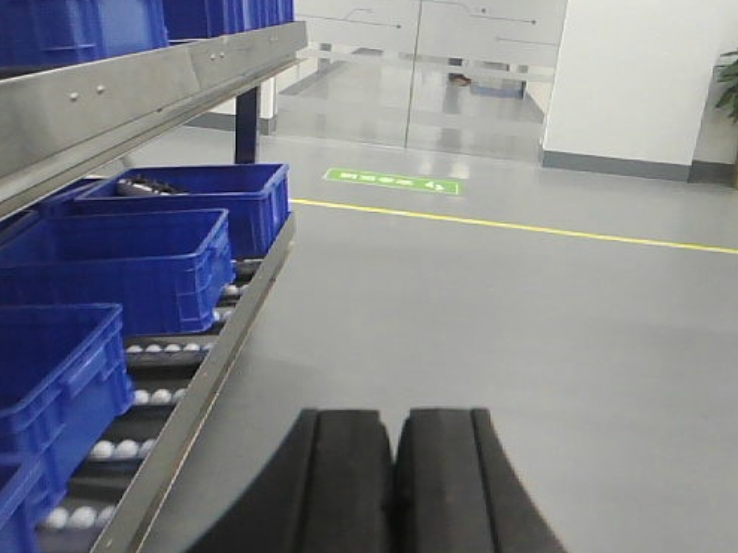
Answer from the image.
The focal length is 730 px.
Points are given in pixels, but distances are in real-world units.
- Distance of pixel <118, 194> relative to pixel <219, 21>?
- ~3.0 ft
- Compute the norm of the vector from pixel <330, 406> to pixel <158, 322>.
- ~1.9 ft
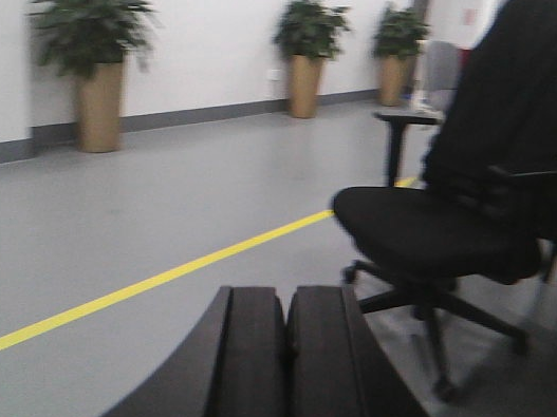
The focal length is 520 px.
- Distance of pixel <238, 343> relative to pixel <20, 257>?
- ~6.8 ft
- Compute the norm of the vector from pixel <142, 192> to pixel <169, 14>.
- ~5.0 ft
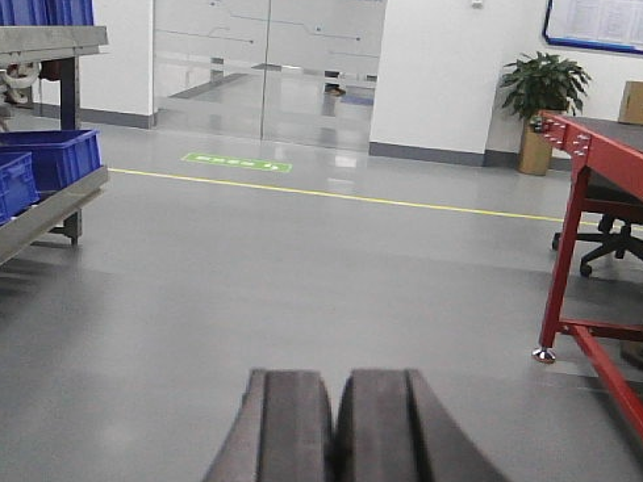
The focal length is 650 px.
- Distance of pixel <278, 334> relative to pixel <522, 415>?
- ~2.7 ft
- Compute the norm of the vector from pixel <480, 356> to pixel <421, 229>.
- ~4.6 ft
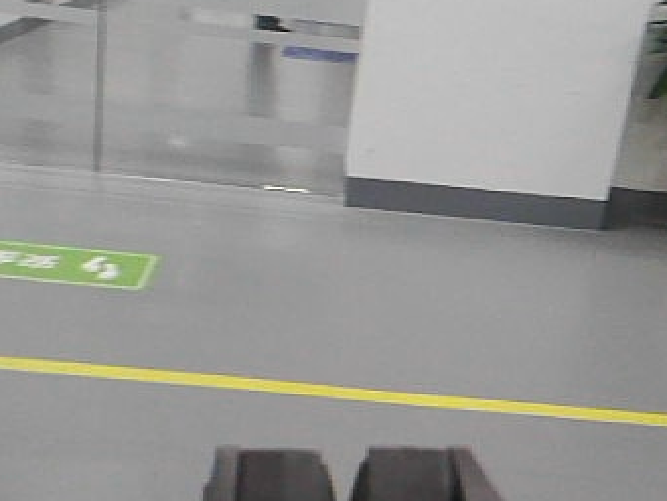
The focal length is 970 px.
- Distance of pixel <450, 176> relative to pixel <103, 415>?
- ~6.2 ft
- Compute the norm of the vector from pixel <405, 271> to pixel <561, 196>.
- ~3.0 ft
